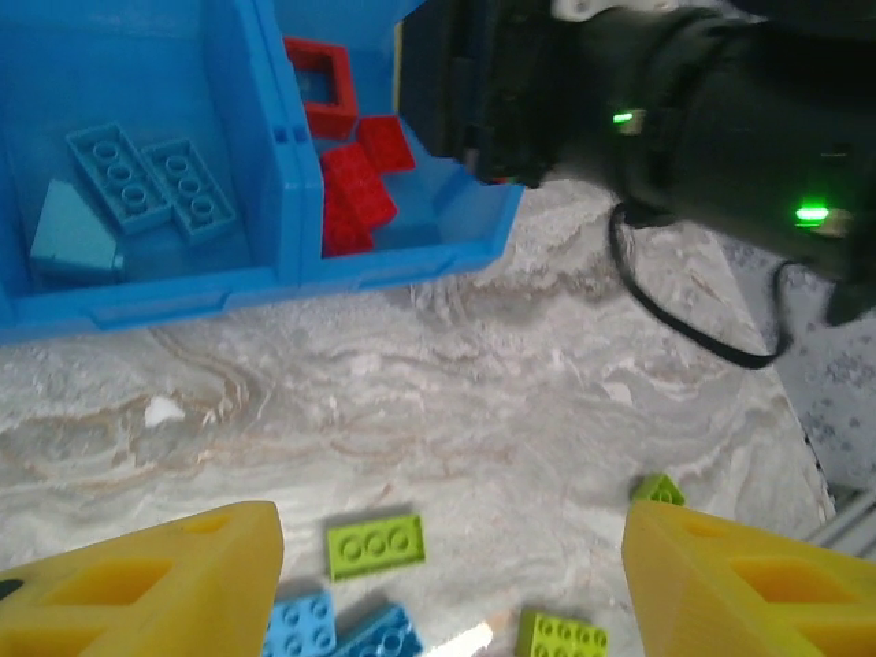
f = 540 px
**If a vertical crop line were drawn between the lime green lego at (366,548) and the lime green brick at (659,489), which side, left or right, should you keep to retain the lime green lego at (366,548)?**
Left.

**If this photo is mirrored horizontally, which side of the lime green lego at (366,548) will the lime green brick at (659,489) be on, left or right?**
Left.

**Suppose the planner flips the frame vertically. Which side, left or right, holds the blue bin at (196,71)?**
Left.

